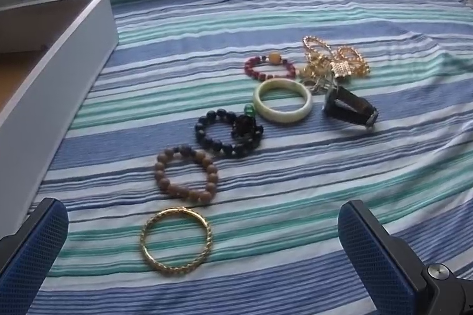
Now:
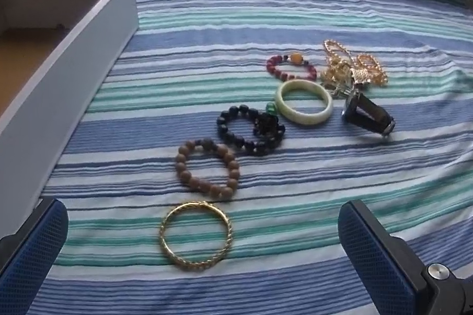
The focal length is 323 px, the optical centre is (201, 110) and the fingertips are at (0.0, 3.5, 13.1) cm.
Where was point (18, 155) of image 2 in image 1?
[2, 173]
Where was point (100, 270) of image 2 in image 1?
[85, 279]
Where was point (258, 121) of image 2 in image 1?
[236, 123]
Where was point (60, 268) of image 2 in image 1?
[49, 279]
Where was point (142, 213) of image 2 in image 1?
[123, 222]
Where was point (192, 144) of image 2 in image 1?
[170, 152]
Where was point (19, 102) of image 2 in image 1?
out of view
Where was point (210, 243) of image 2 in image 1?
[190, 248]
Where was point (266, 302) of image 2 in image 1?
[250, 304]
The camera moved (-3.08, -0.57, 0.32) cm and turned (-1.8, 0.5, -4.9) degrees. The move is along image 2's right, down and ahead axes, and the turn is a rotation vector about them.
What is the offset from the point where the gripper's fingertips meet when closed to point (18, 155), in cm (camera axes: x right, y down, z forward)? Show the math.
Match in image 1: (2, 173)
Lens distortion: too large to triangulate
Depth ~ 27.4 cm
Right of the camera ~ -17.7 cm
Down from the camera ~ 4.4 cm
Offset = (right, down, depth) - fingertips = (-17.7, 4.4, 27.4) - (0.0, 3.5, 13.1) = (-17.7, 0.9, 14.3) cm
Is that point where the fingertips would close? no
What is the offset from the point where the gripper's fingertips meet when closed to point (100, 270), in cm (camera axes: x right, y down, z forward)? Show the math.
Match in image 1: (85, 279)
Lens distortion: too large to triangulate
Depth ~ 25.8 cm
Right of the camera ~ -9.2 cm
Down from the camera ~ 14.6 cm
Offset = (right, down, depth) - fingertips = (-9.2, 14.6, 25.8) - (0.0, 3.5, 13.1) = (-9.2, 11.1, 12.7) cm
Is that point where the fingertips would close? no
